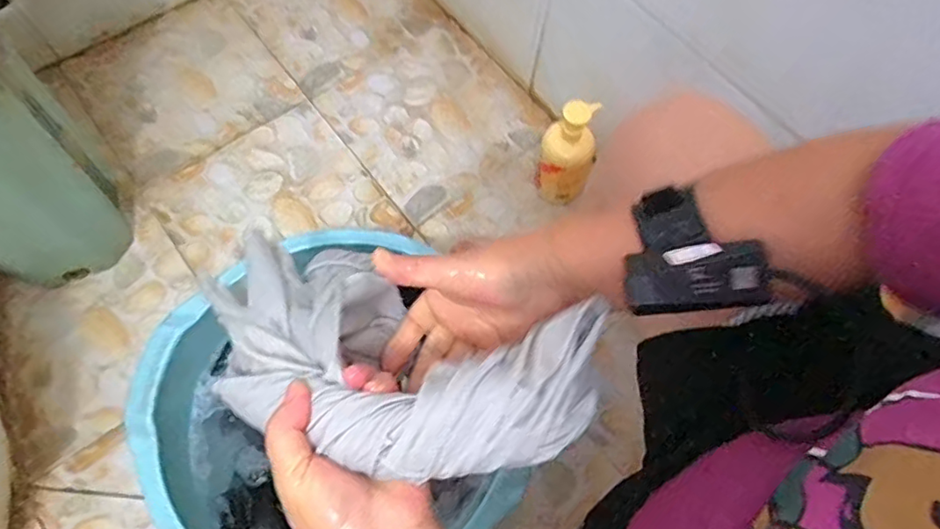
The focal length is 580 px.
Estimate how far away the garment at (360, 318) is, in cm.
35.4
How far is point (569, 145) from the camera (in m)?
0.81
